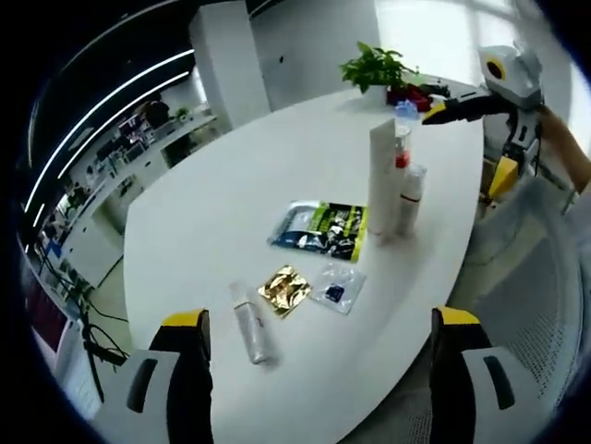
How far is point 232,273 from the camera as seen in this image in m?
0.307

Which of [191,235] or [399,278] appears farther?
[191,235]

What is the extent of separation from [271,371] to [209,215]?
377 mm

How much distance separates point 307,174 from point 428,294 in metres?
0.373

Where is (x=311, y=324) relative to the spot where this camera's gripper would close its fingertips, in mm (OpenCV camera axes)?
(-1, 74, 110)

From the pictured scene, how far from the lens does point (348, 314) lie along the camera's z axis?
0.235 meters

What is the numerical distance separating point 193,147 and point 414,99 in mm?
2917

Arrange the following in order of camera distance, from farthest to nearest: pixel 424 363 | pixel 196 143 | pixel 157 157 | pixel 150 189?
pixel 196 143, pixel 157 157, pixel 150 189, pixel 424 363

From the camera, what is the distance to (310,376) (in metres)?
0.187

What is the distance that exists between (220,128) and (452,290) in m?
3.033

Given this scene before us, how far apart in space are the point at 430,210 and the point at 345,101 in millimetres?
1018

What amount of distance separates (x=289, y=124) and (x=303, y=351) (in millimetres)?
865

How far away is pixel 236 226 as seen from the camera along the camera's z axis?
0.384 meters

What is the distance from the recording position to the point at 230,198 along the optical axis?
0.460 m

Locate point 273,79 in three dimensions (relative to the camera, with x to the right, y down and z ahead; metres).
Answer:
(-0.665, -2.431, 2.472)

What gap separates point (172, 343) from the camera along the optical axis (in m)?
0.057

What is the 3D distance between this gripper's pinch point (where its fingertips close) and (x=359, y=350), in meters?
0.137

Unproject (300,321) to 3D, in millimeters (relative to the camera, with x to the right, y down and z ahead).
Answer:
(-18, 123, 239)

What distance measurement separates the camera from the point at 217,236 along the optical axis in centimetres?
37.5

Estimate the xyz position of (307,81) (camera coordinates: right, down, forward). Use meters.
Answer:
(-0.110, -2.160, 2.311)

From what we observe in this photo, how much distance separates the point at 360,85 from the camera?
77.0cm

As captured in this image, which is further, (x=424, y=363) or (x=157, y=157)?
(x=157, y=157)

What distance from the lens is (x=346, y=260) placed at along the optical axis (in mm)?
290

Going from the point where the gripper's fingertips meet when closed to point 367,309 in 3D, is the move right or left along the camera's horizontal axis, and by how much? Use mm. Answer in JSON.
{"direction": "right", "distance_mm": 71}

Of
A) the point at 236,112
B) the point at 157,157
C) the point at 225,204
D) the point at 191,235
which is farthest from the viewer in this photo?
the point at 236,112

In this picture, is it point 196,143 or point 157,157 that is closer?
point 157,157

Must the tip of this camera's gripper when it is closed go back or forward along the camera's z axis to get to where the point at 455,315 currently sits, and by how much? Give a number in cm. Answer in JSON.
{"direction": "back", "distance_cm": 4.7}
